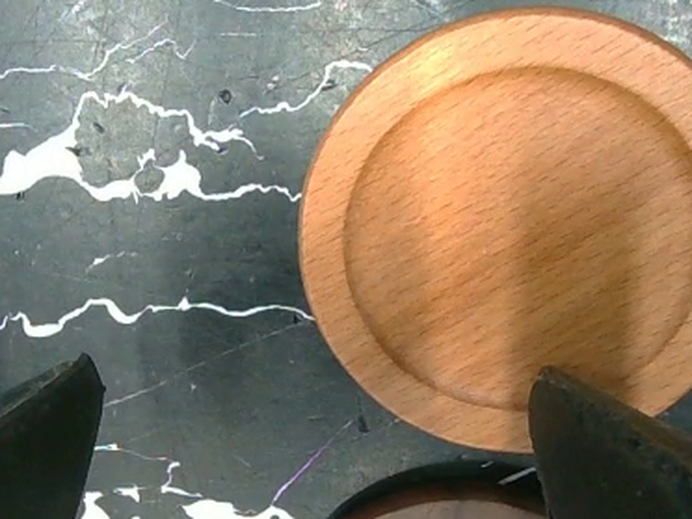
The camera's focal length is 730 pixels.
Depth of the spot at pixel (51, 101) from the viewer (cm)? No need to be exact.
around 16 cm
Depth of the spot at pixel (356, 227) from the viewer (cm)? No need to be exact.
around 15 cm
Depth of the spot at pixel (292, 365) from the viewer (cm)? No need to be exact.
around 17 cm
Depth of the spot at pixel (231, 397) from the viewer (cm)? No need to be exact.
around 17 cm
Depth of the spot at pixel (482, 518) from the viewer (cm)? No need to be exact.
around 16 cm
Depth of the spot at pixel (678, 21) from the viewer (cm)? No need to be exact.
around 14 cm
